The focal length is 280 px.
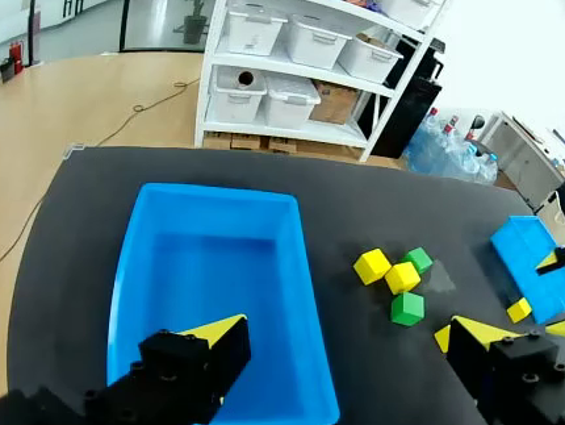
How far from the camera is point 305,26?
1.15 meters

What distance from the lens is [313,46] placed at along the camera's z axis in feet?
4.04

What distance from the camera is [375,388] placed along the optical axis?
0.23m

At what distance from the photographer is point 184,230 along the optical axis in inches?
12.45

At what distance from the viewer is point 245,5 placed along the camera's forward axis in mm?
1242

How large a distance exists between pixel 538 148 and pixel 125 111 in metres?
3.27

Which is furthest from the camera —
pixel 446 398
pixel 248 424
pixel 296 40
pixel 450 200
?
pixel 296 40

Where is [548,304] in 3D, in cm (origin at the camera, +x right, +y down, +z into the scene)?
(46.1, 16.9, 30.0)

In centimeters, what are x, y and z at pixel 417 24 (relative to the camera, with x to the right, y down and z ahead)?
(65.6, -104.0, 111.5)

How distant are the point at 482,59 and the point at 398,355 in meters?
2.58

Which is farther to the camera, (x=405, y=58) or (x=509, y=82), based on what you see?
(x=509, y=82)

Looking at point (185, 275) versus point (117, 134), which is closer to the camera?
point (185, 275)

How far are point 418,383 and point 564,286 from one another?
0.48 meters

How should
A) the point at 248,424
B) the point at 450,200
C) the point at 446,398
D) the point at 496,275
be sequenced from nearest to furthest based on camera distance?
the point at 248,424, the point at 446,398, the point at 496,275, the point at 450,200

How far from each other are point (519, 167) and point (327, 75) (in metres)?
2.43

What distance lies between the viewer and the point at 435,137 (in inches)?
64.04

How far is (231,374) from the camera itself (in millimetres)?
89

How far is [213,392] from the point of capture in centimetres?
7.3

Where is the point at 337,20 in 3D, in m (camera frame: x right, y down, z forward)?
(0.273, -1.238, 1.450)

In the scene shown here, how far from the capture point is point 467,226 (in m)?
0.46

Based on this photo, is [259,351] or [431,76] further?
[431,76]

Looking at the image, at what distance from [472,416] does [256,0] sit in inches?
76.90

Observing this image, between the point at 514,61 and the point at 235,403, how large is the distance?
118.67 inches
